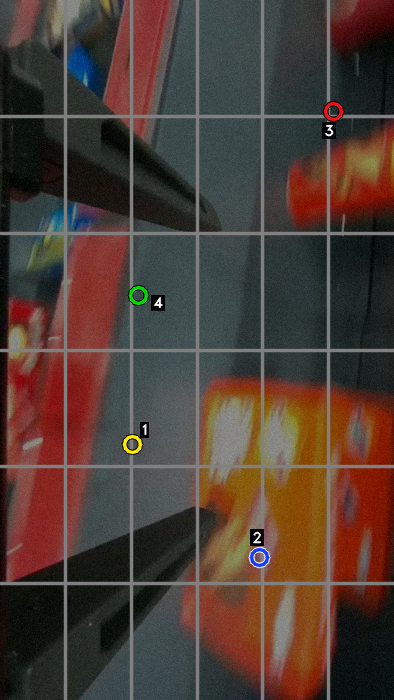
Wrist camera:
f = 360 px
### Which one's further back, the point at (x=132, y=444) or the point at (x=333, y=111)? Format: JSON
{"answer": "point at (x=333, y=111)"}

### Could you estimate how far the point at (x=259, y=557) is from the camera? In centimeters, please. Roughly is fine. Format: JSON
{"answer_cm": 28}

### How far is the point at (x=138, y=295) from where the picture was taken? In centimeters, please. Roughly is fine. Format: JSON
{"answer_cm": 26}

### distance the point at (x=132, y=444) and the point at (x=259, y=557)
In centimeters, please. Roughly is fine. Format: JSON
{"answer_cm": 13}

